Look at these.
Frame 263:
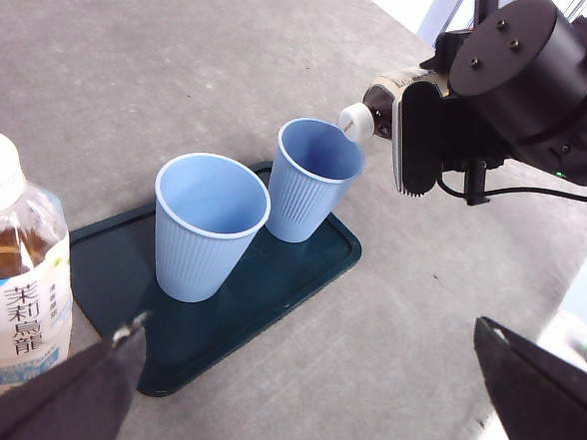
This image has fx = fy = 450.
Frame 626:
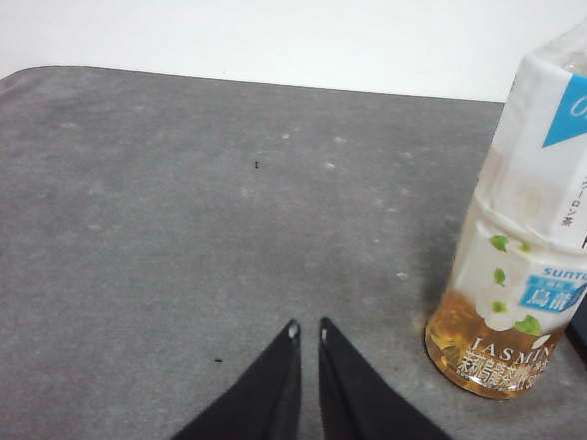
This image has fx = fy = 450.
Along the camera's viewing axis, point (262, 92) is 25.6 inches out.
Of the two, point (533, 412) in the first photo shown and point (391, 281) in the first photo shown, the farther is point (391, 281) in the first photo shown.
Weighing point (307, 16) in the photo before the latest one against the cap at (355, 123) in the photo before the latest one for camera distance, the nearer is the cap at (355, 123) in the photo before the latest one.
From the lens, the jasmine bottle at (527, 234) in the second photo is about 7.6 inches away.
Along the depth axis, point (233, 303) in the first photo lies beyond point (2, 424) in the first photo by 12.8 inches.
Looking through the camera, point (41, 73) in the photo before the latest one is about 20.2 inches away.
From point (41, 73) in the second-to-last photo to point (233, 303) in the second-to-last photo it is 13.5 inches.
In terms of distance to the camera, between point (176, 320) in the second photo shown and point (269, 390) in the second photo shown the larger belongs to point (176, 320) in the second photo shown.
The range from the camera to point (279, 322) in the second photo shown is 11.0 inches.
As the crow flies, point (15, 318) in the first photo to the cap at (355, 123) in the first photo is 10.9 inches.
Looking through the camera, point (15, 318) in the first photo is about 8.1 inches away.
